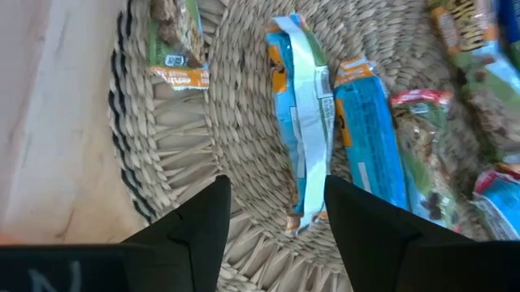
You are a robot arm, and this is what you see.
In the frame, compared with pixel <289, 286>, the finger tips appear higher.
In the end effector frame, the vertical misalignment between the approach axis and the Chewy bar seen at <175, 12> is 73 millimetres up.
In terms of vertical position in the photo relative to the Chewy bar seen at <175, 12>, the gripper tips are further down.
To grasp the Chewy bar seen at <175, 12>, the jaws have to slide left.
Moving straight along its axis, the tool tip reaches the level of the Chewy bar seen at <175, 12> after 66 millimetres.
